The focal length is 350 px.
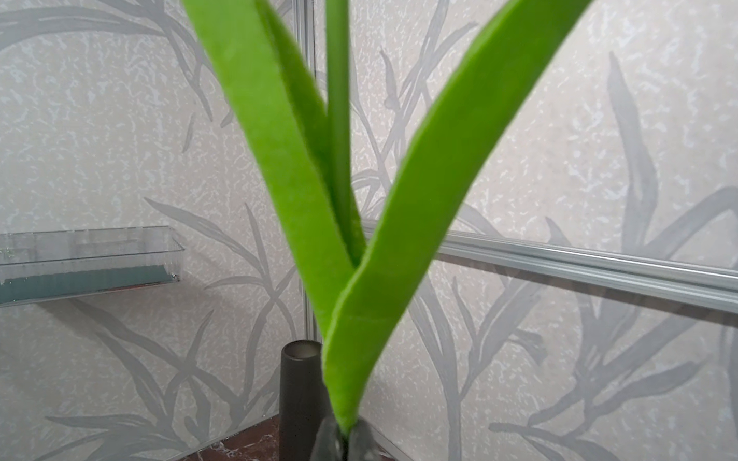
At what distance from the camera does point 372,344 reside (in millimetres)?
79

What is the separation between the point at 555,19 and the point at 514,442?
0.571m

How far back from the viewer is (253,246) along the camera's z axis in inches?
29.61

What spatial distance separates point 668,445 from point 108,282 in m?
0.710

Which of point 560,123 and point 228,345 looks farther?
point 228,345

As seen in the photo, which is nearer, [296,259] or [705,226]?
[296,259]

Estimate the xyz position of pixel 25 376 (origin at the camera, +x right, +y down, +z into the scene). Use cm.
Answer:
(-55.7, 22.2, 51.7)

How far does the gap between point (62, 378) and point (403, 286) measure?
0.745m

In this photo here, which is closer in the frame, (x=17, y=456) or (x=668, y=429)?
(x=668, y=429)

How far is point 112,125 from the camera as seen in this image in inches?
22.19

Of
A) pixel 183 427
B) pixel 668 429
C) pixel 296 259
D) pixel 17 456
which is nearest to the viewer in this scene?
pixel 296 259

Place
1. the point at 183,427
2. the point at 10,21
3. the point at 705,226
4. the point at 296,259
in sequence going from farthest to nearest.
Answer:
the point at 183,427, the point at 10,21, the point at 705,226, the point at 296,259

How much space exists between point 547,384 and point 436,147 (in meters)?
0.501

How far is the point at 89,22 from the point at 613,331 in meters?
0.841

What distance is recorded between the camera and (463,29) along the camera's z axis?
1.666 feet

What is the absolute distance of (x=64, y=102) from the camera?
0.518m

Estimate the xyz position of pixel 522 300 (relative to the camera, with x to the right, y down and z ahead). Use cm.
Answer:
(20.2, 8.8, 48.3)

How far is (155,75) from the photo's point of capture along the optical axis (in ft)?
1.961

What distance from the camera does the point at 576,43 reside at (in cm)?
40.9

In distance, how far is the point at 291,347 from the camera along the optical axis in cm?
57.1

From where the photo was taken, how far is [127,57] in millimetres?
567

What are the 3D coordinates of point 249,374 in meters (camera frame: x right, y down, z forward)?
(-0.275, 0.308, 0.773)

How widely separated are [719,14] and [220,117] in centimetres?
69.5
